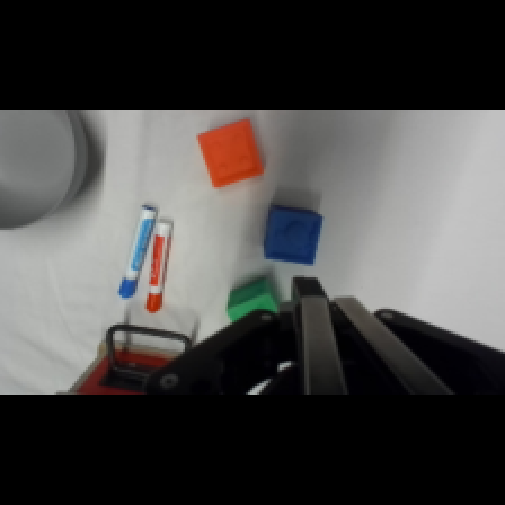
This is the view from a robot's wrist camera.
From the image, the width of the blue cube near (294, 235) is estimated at 0.054 m.
